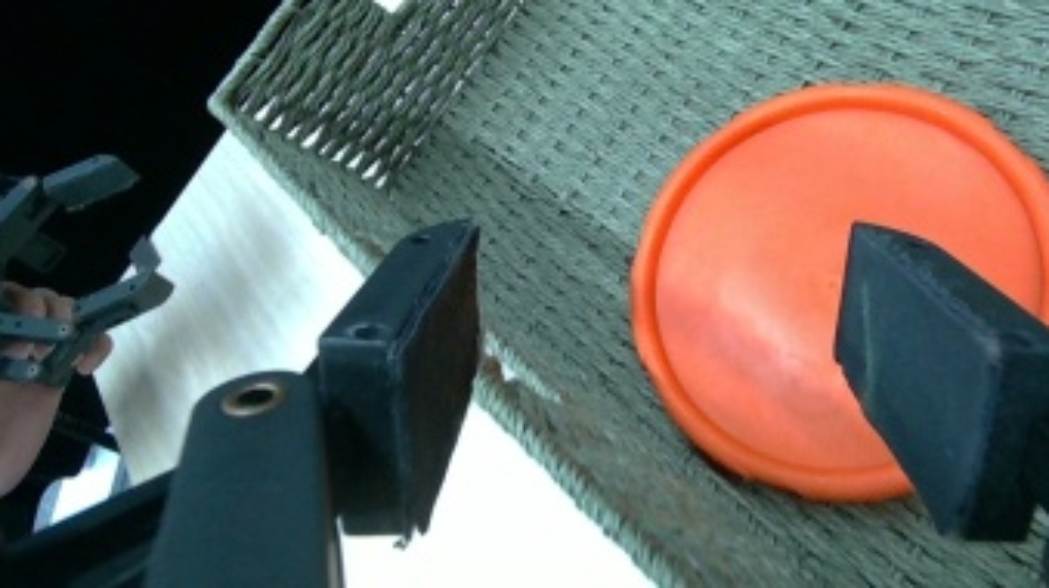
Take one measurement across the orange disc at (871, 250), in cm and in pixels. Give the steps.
Physical size ≈ 14.8 cm
Edges: (686, 433), (995, 129)
Apparent size = √((995 − 686)² + (433 − 129)²) = 433 px
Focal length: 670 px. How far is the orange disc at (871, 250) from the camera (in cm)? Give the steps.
Depth = focal length × physical size / apparent size = 670 × 14.8 / 433 = 22.9 cm
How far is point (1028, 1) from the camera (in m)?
0.258
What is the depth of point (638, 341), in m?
0.258
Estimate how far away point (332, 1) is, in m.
0.328
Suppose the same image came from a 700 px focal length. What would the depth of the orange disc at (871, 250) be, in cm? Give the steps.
Depth = focal length × physical size / apparent size = 700 × 14.8 / 433 = 23.9 cm
